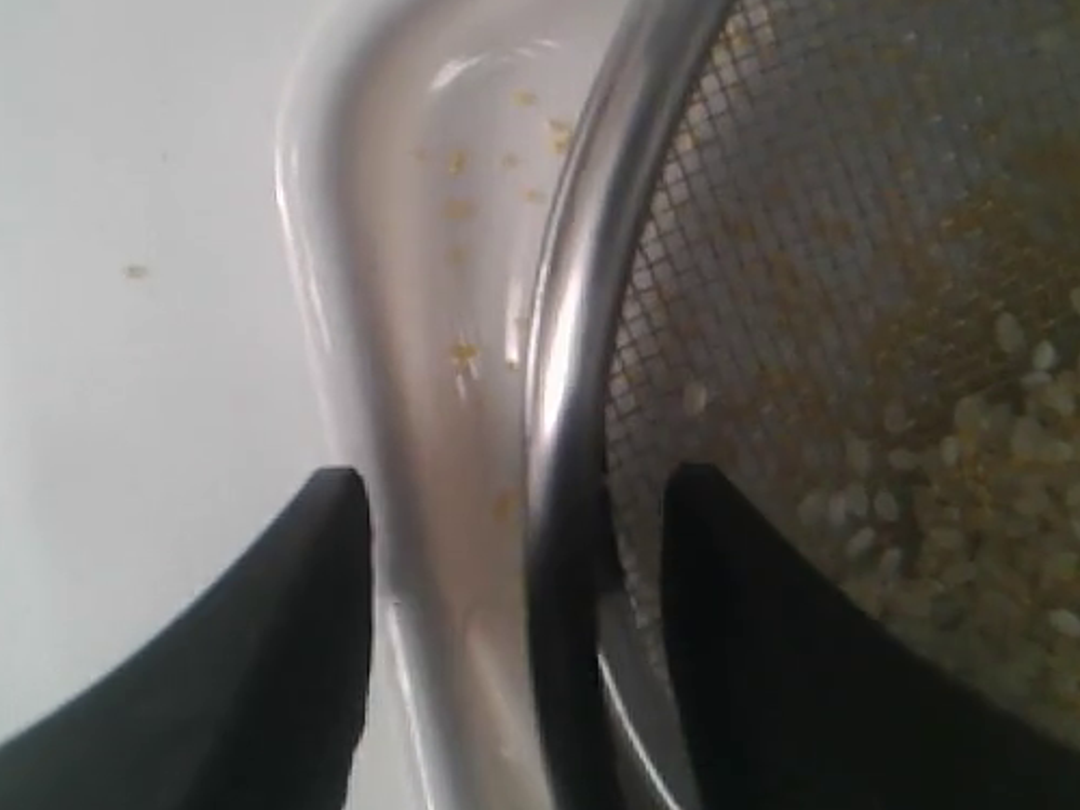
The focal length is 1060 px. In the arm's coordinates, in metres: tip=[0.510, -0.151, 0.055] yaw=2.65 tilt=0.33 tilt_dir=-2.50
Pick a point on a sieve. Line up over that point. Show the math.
Sieve: pixel (886, 124)
Spot straight below the gripper: (517, 543)
Gap right in the picture ≈ 0.048 m
Gap up in the picture ≈ 0.048 m
Picture right, in the arm's axes = (cos(yaw), sin(yaw)) = (cos(2.65), sin(2.65)) = (-0.882, 0.472)
Picture up, in the arm's axes = (-sin(yaw), cos(yaw)) = (-0.472, -0.882)
Move = gap right × picture right + gap up × picture up = 0.048 × (-0.882, 0.472) + 0.048 × (-0.472, -0.882) = (-0.065, -0.020) m
Goal = tip + move = (0.510, -0.151) + (-0.065, -0.020) = (0.445, -0.171) m
Distance to move = √((-0.065)² + (-0.020)²) = 0.068 m
Lined up already (within 0.02 m)? 0.068 ≥ 0.02, so no
